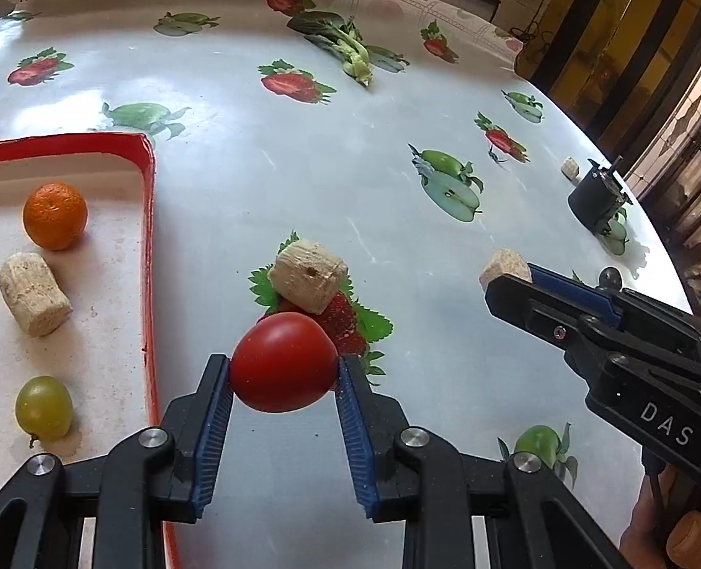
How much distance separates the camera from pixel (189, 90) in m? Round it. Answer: 0.28 m, roughly.
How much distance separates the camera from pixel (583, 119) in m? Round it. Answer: 1.18 m, roughly.
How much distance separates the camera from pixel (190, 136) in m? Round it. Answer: 0.25 m, roughly.
